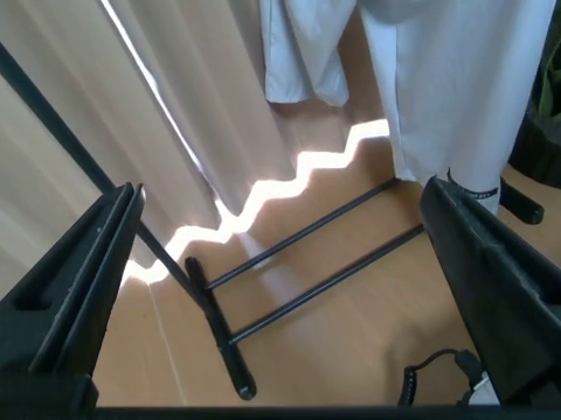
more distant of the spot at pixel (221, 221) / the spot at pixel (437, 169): The spot at pixel (221, 221)
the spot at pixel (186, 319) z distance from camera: 945 millimeters
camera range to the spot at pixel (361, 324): 860 millimeters
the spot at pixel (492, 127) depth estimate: 536 millimeters
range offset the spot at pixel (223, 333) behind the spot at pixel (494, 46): 440 millimeters
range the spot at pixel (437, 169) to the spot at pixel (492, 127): 168 millimeters
